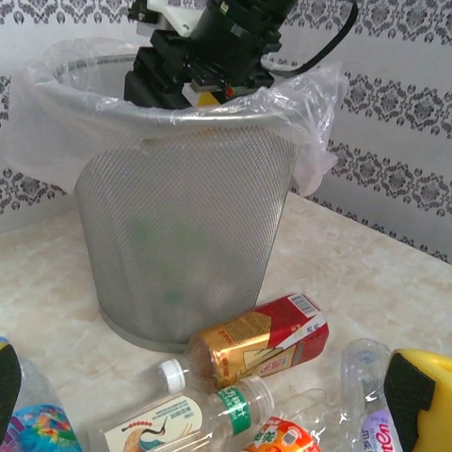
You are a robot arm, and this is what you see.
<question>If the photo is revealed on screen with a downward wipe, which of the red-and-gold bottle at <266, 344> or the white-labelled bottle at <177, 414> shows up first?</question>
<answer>the red-and-gold bottle</answer>
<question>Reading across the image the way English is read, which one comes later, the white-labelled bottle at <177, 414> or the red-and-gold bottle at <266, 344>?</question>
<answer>the red-and-gold bottle</answer>
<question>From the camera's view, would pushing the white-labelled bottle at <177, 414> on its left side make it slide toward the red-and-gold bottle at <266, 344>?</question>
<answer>yes</answer>
